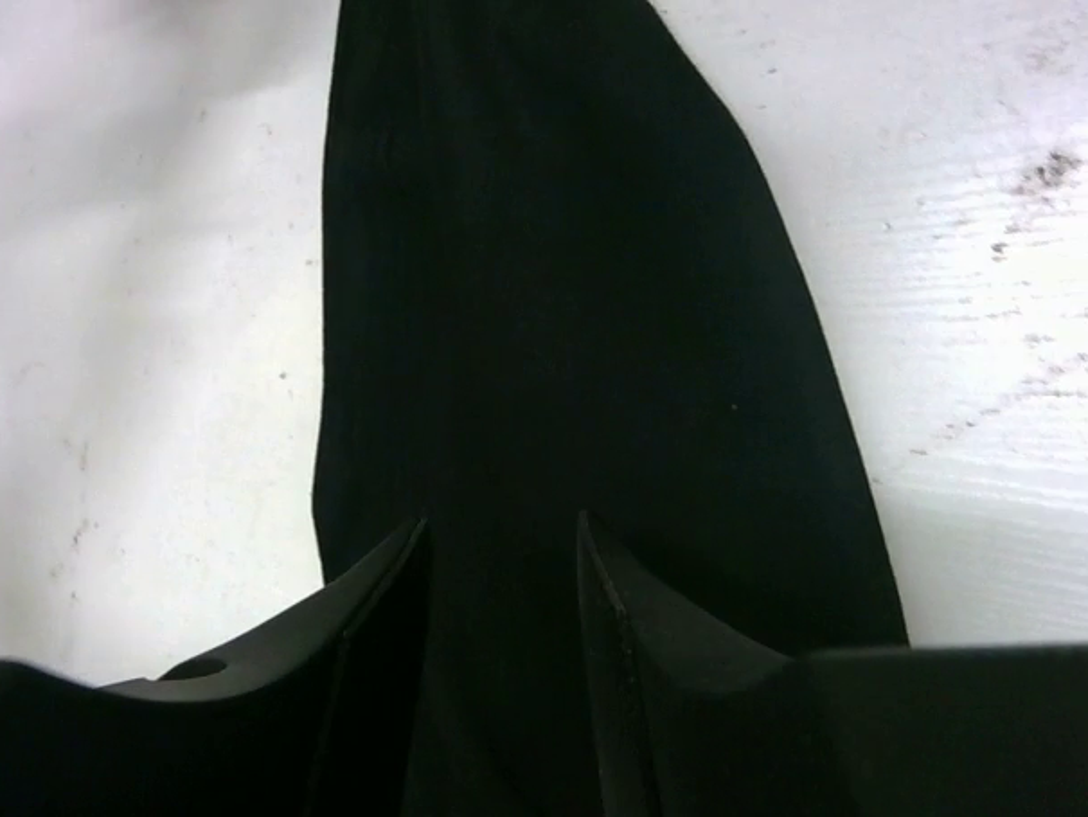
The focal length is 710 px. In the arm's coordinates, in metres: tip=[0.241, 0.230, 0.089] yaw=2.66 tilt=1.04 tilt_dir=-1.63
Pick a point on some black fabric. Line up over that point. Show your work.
Black fabric: at (569, 314)
Where the gripper would land: (643, 509)
Offset right in the image ≈ -0.022 m
Offset up in the image ≈ 0.059 m
Image right, in the arm's axes = (cos(yaw), sin(yaw)) = (cos(2.66), sin(2.66)) = (-0.886, 0.463)
Image up, in the arm's axes = (-sin(yaw), cos(yaw)) = (-0.463, -0.886)
Move = offset right · image right + offset up · image up = -0.022 · (-0.886, 0.463) + 0.059 · (-0.463, -0.886) = (-0.008, -0.062) m
Target = tip + move = (0.241, 0.230) + (-0.008, -0.062) = (0.233, 0.168) m
Distance to move = √((-0.008)² + (-0.062)²) = 0.063 m
Lined up before the move (within 0.02 m)? 0.063 ≥ 0.02, so no
